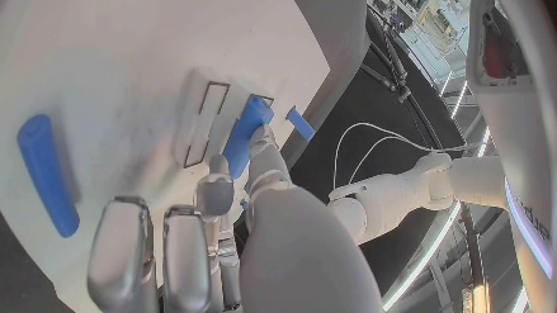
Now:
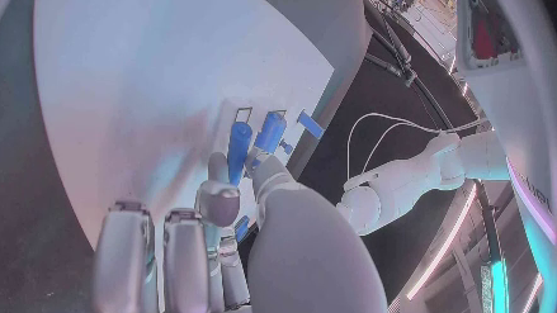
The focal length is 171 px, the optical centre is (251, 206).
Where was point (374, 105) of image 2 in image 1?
[366, 117]
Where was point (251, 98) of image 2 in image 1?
[231, 74]
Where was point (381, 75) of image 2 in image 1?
[374, 88]
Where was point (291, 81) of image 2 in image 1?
[282, 68]
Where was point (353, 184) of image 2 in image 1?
[339, 194]
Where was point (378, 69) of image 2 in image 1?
[372, 81]
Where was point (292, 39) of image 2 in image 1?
[288, 16]
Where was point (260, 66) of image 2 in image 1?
[246, 36]
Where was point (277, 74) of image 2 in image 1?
[266, 53]
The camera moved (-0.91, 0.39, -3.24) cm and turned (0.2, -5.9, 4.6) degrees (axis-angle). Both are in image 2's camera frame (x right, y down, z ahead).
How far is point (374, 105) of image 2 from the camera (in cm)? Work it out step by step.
Same point in image 1: (366, 117)
Lens distortion: too large to triangulate
Depth ~ 55.0 cm
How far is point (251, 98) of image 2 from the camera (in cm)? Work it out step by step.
Same point in image 1: (231, 74)
Lens distortion: too large to triangulate
Depth ~ 14.5 cm
